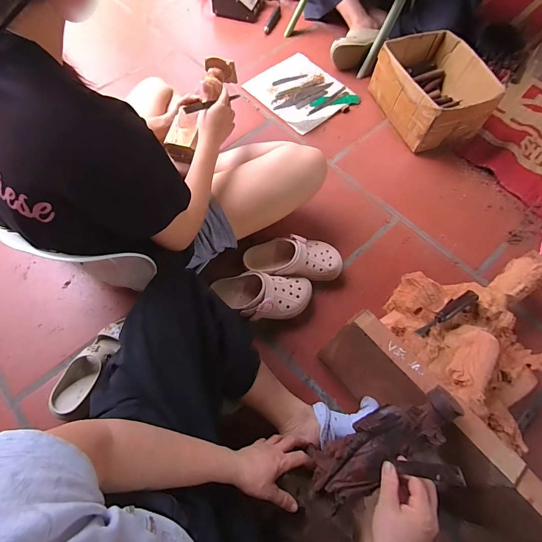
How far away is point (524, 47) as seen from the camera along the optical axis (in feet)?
4.42

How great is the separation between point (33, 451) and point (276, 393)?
1.617 ft

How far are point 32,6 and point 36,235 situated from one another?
0.985 ft

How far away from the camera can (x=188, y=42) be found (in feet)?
4.28

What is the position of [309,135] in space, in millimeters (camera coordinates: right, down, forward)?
(122, -444, 1106)

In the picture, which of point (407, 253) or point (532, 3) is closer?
point (407, 253)

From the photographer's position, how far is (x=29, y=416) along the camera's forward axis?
0.67 m

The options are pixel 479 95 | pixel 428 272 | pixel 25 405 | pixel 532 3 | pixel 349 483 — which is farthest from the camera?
pixel 532 3

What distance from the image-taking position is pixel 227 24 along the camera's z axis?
1.35 metres

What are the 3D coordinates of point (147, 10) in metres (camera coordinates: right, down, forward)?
(-0.525, -1.099, 1.383)

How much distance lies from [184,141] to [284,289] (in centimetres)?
44.4

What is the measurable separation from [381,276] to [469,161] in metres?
0.52

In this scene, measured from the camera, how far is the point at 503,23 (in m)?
1.44

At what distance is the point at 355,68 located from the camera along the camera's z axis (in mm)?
1245

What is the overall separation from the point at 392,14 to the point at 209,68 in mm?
685

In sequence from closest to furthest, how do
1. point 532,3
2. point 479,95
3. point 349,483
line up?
point 349,483
point 479,95
point 532,3

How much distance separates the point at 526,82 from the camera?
128.7 centimetres

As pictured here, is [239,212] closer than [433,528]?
No

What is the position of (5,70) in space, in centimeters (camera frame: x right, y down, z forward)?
(-32.1, -24.2, 38.2)

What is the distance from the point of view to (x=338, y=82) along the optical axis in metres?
1.23

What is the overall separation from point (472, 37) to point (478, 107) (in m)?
0.60

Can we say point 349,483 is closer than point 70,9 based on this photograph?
No

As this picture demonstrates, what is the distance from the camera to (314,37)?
1342mm
